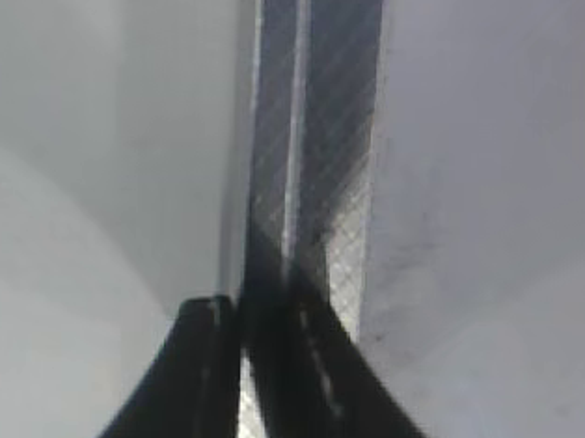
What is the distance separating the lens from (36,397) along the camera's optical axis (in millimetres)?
138

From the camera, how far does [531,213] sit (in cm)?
13.4

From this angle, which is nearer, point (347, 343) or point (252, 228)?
point (347, 343)

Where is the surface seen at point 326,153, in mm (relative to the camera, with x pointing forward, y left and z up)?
(125, -5, 9)

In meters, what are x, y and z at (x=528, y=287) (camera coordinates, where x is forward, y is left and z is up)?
(0.138, -0.034, -0.010)

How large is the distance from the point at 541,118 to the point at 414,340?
0.04 m

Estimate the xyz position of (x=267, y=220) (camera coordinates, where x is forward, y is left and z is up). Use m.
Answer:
(0.128, 0.004, 0.000)

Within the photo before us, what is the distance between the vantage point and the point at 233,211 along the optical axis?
5.06 inches

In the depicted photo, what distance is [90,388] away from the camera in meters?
0.14

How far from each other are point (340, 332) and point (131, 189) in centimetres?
3.8

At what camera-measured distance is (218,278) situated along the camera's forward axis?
134 millimetres

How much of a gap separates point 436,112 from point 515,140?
12 millimetres

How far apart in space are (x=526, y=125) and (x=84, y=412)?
7.7 cm

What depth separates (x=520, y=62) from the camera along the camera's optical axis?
12.5cm

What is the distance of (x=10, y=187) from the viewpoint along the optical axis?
0.408 ft

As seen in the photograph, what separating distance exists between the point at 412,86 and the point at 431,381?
0.149 ft

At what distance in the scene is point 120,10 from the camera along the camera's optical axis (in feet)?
0.38

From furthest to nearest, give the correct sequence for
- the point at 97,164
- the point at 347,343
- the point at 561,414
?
the point at 561,414
the point at 97,164
the point at 347,343

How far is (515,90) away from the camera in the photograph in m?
0.13

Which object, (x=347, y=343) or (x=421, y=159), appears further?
(x=421, y=159)

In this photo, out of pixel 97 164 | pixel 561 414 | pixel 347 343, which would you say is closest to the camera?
pixel 347 343

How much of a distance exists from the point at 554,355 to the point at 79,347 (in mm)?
71
